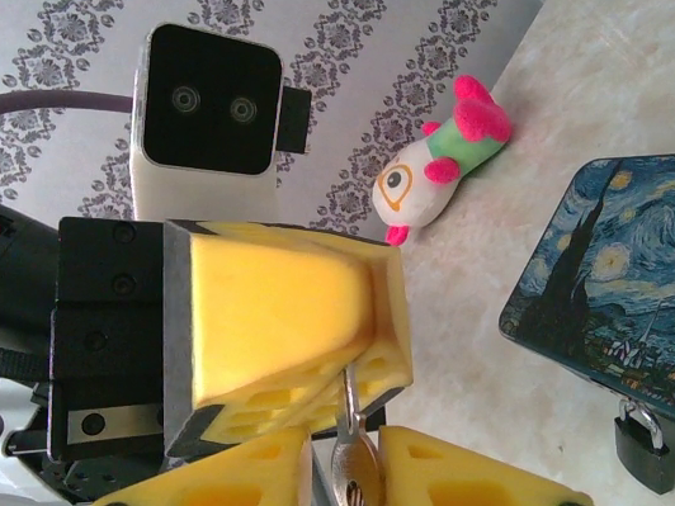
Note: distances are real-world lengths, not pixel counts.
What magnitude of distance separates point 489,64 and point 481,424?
1.791 feet

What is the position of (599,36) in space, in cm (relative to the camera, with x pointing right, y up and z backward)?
(27.3, 22.6, -51.7)

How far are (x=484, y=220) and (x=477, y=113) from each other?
0.112 metres

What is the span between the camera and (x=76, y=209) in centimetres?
62.7

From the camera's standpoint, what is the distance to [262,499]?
66mm

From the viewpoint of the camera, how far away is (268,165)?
169 millimetres

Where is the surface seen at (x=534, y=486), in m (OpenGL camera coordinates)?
(0.027, -0.032, -0.067)

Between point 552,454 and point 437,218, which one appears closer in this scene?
point 552,454

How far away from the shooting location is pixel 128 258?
14.3 cm

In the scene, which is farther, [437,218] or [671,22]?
[437,218]

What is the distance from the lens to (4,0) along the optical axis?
558mm

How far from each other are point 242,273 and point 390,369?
0.035 metres

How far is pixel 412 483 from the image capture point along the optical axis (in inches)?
2.70

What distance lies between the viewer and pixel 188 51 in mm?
151

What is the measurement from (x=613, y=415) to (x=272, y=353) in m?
0.293

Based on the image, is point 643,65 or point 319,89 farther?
point 319,89

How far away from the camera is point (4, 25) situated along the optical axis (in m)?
0.563

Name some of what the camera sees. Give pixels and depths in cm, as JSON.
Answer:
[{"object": "tin", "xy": [646, 283], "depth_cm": 24.3}, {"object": "key", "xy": [355, 471], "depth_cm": 8.4}, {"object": "tabletop", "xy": [595, 80], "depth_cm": 48.5}, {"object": "padlock", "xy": [642, 452], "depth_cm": 25.0}, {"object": "toy", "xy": [440, 179], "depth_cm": 56.0}]
